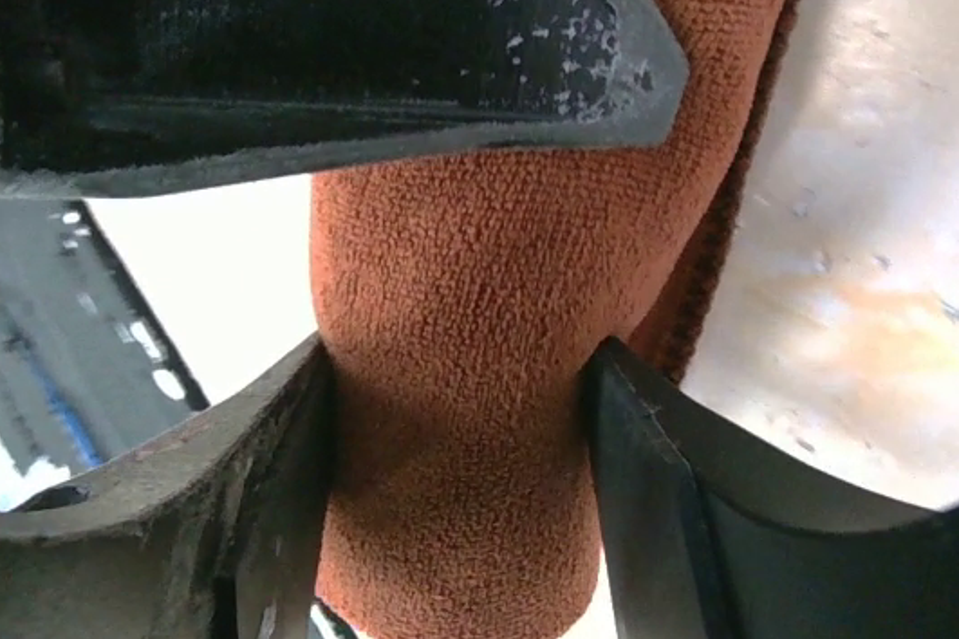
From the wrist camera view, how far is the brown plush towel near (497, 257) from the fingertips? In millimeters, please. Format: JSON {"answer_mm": 45}
